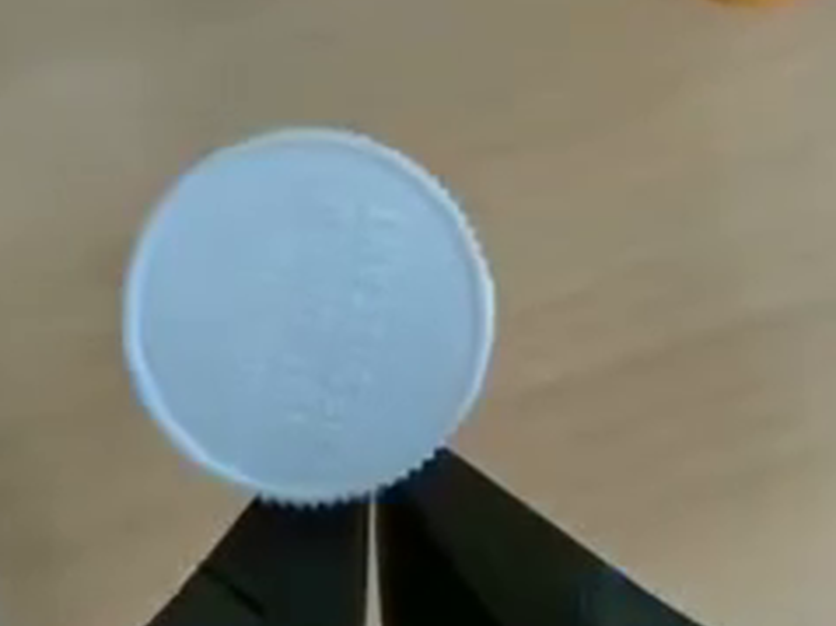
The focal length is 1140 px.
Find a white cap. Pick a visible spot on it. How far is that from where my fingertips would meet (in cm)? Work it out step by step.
Where the fingertips would meet: pixel (385, 490), depth ≈ 10.9 cm
White cap: pixel (309, 281), depth ≈ 8.5 cm
Forward = object depth − fingertip depth = 8.5 − 10.9 = -2.4 cm
Right of the fingertips ≈ -0.8 cm
Down from the fingertips ≈ -2.0 cm
Straight-line distance = √(forward² + right² + down²) = √((-2.4)² + (-0.8)² + (-2.0)²) = 3.2 cm
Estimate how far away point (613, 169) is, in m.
0.143
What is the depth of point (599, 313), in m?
0.144
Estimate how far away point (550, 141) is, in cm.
14.3
